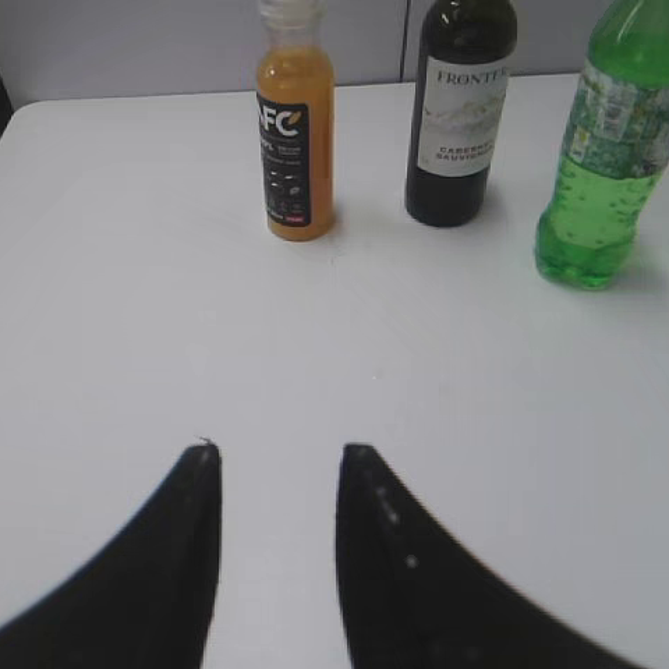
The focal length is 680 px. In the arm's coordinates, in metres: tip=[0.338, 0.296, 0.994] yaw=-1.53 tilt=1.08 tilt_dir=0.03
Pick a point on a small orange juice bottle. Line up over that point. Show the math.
Small orange juice bottle: at (296, 77)
Where the gripper would land: below the picture
Error right in the picture: about 0.017 m
Error up in the picture: about 0.344 m
Picture right, in the arm's axes = (cos(yaw), sin(yaw)) = (cos(-1.53), sin(-1.53)) = (0.041, -0.999)
Picture up, in the arm's axes = (-sin(yaw), cos(yaw)) = (0.999, 0.041)
Move = error right * picture right + error up * picture up = 0.017 * (0.041, -0.999) + 0.344 * (0.999, 0.041) = (0.344, -0.003) m
New position = tip + move = (0.338, 0.296) + (0.344, -0.003) = (0.682, 0.293) m
Length of the move = sqrt(0.344^2 + (-0.003)^2) = 0.344 m
Lined up already (within 0.02 m)? 0.344 >= 0.02, so no
